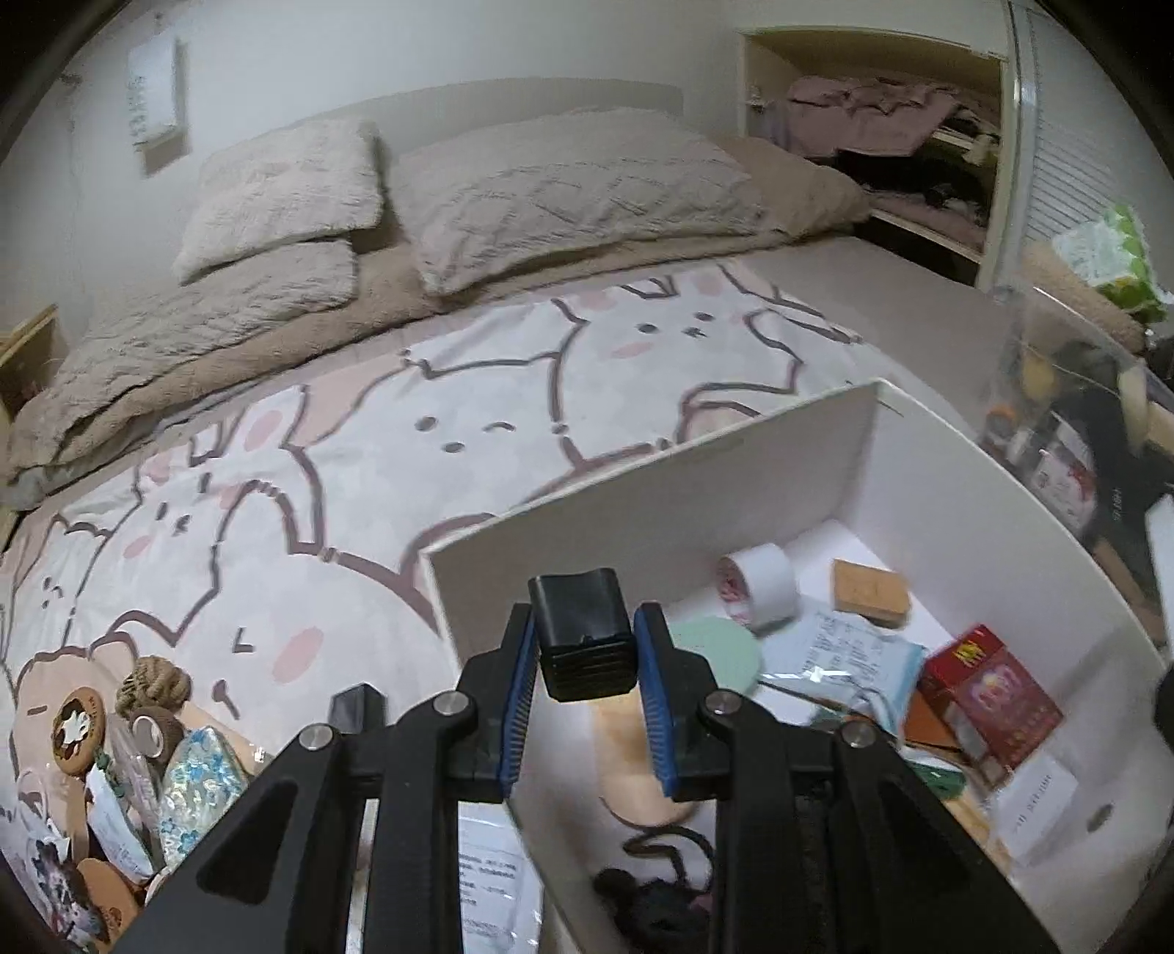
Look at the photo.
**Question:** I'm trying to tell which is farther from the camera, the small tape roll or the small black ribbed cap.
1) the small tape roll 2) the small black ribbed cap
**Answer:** 1

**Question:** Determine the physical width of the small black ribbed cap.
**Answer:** 24 mm

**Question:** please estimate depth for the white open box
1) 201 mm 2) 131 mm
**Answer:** 1

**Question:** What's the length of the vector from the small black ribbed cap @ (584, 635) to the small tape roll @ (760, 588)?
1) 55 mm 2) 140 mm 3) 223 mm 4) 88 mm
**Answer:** 2

